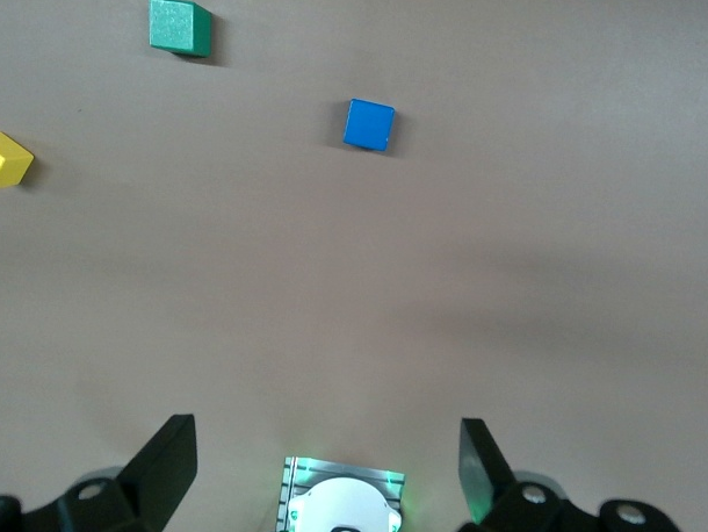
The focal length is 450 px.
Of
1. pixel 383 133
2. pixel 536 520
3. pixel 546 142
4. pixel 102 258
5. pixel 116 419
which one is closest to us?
pixel 536 520

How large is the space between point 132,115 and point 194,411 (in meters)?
0.43

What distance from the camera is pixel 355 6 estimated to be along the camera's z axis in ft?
1.68

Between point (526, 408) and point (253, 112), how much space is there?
56.9 centimetres

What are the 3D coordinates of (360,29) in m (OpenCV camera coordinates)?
(0.008, -0.275, 0.519)

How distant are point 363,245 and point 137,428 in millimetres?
465

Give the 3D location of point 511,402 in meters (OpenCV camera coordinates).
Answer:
(0.236, 0.205, 0.668)

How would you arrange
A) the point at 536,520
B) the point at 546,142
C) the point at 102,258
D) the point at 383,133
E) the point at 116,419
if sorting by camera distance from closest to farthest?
the point at 536,520 → the point at 383,133 → the point at 546,142 → the point at 102,258 → the point at 116,419

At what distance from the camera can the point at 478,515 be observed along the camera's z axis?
124 mm

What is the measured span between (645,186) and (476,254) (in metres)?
0.23

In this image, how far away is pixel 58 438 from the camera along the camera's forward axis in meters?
0.72

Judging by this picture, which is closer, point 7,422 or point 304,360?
point 304,360

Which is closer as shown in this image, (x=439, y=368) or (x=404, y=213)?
(x=404, y=213)

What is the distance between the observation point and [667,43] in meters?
0.51

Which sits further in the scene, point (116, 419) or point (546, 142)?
point (116, 419)

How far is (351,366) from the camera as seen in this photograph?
2.162 ft

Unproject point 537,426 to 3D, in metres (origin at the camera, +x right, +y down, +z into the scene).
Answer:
(0.282, 0.247, 0.680)

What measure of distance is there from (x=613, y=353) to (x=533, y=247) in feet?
0.68

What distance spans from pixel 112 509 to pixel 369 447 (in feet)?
2.13

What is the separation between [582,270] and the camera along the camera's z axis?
60.0 centimetres

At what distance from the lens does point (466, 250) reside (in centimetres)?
59.7

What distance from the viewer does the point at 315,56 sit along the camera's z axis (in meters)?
0.53

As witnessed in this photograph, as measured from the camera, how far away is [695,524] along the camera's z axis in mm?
727
